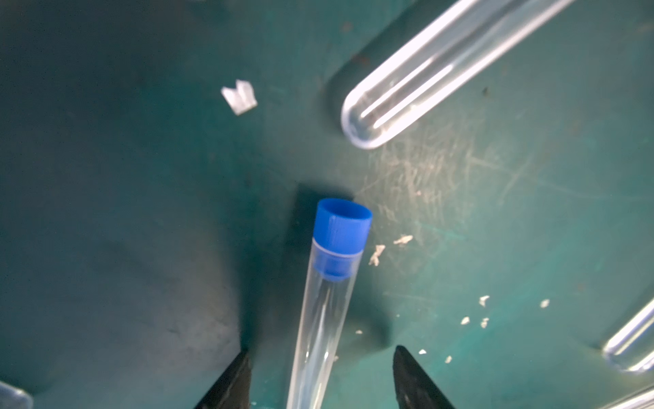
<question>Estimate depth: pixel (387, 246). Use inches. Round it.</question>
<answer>Pixel (387, 246) sits about 3 inches away.</answer>
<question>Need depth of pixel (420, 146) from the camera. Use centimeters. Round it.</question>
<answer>It's roughly 7 centimeters from the lens.</answer>
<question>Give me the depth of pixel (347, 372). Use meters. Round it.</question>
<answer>Around 0.11 meters.</answer>
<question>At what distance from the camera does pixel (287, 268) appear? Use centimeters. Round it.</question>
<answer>It's about 8 centimeters away.</answer>
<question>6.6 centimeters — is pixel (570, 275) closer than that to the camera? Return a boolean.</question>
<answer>false</answer>
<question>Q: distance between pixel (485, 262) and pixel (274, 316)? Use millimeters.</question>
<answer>I'd say 86 millimeters.</answer>
